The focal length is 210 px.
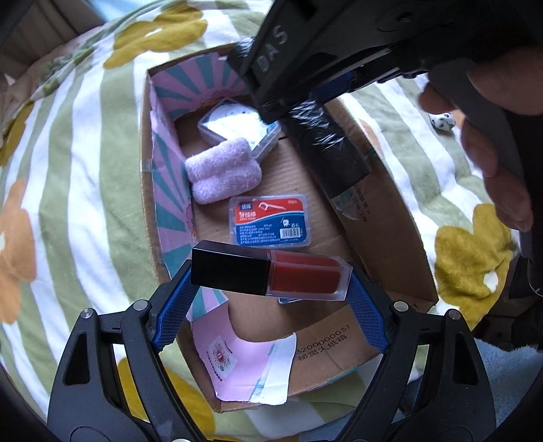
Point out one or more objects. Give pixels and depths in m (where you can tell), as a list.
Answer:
- rolled lilac towel [222,172]: 0.206 m
- open cardboard box [400,245]: 0.150 m
- blue dental floss case [270,221]: 0.207 m
- clear plastic case [239,128]
- black cap [232,270]: 0.104 m

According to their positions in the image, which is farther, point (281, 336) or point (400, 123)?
point (400, 123)

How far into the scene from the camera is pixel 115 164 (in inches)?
9.98

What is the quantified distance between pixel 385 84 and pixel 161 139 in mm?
404

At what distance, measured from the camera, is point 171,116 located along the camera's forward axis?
9.15 inches

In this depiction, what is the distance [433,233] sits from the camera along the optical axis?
0.764 feet

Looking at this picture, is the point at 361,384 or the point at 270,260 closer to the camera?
the point at 270,260

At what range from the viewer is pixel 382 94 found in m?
0.30

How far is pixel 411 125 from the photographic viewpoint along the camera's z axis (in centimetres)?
28.0

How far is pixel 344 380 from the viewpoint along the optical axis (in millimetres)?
188

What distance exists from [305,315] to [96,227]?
31.1 centimetres

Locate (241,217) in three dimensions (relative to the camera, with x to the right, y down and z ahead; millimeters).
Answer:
(-29, 0, 206)

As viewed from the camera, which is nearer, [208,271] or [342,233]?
[208,271]

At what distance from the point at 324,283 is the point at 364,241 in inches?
4.56

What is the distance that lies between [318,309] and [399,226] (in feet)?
0.39

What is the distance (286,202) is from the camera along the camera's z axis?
0.21 m

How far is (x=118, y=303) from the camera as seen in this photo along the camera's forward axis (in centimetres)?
20.8

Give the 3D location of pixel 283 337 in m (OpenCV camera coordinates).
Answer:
(0.013, 0.125, 0.193)
